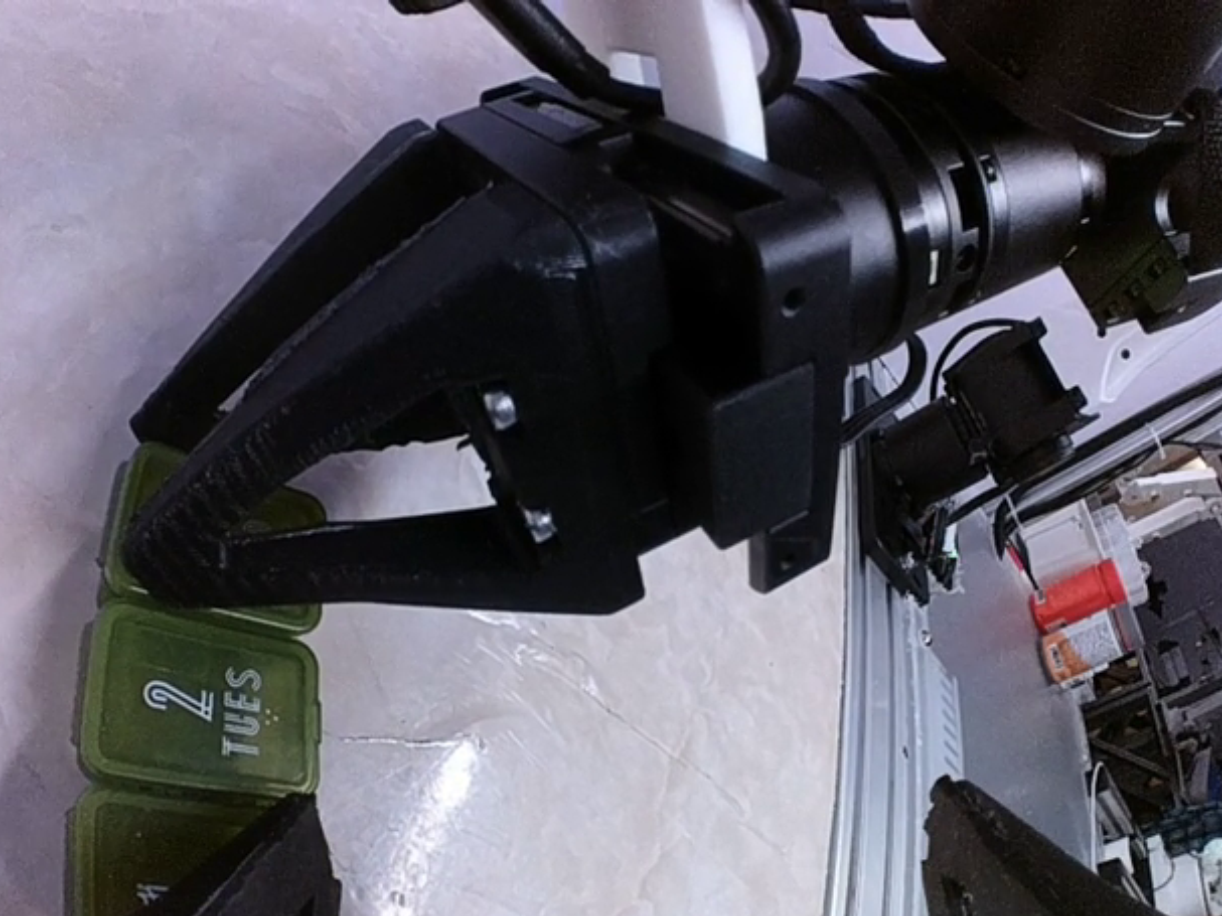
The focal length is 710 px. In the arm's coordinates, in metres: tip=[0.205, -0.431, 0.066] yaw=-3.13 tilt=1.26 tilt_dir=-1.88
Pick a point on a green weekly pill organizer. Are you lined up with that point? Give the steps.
Green weekly pill organizer: at (194, 695)
Going straight down, the gripper lands at: (413, 866)
Offset right in the picture ~ -0.056 m
Offset up in the picture ~ 0.016 m
Picture right, in the arm's axes = (cos(yaw), sin(yaw)) = (cos(-3.13), sin(-3.13)) = (-1.000, -0.012)
Picture up, in the arm's axes = (-sin(yaw), cos(yaw)) = (0.012, -1.000)
Move = offset right * picture right + offset up * picture up = -0.056 * (-1.000, -0.012) + 0.016 * (0.012, -1.000) = (0.056, -0.015) m
New position = tip + move = (0.205, -0.431) + (0.056, -0.015) = (0.261, -0.446) m
Length of the move = sqrt(0.056**2 + (-0.015)**2) = 0.058 m
Lined up (within 0.02 m)? 0.058 >= 0.02, so no
